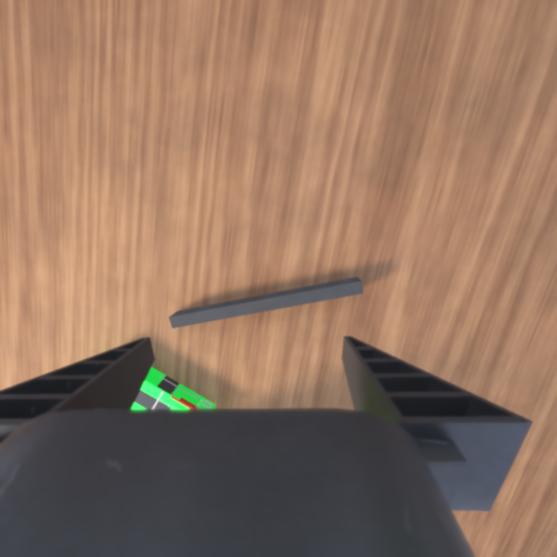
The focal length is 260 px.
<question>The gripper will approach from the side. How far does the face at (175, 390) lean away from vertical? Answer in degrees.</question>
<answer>1</answer>
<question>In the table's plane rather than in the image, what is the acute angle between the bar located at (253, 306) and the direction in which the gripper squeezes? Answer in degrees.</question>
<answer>12</answer>
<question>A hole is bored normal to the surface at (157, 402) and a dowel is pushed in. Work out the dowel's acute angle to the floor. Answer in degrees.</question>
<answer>90</answer>
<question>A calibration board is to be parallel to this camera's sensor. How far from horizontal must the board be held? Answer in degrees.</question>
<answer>12</answer>
